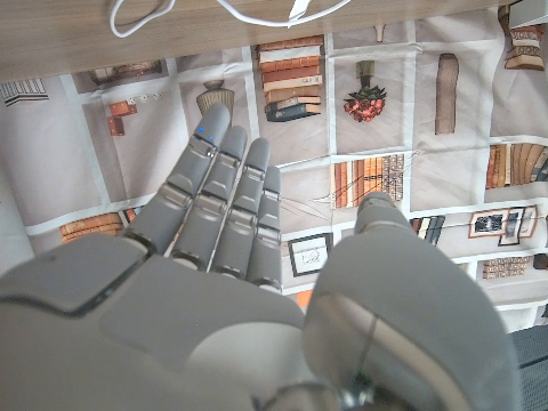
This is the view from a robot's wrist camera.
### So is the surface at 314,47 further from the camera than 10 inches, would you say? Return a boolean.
True

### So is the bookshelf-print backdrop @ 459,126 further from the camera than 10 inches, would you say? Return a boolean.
True

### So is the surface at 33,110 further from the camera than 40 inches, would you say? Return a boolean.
False

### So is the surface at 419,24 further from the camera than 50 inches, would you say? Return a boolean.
False

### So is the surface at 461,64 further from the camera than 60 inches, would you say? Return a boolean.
False

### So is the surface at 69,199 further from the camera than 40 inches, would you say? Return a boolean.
False

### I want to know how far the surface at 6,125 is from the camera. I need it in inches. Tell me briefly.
The surface at 6,125 has a depth from the camera of 16.9 inches.

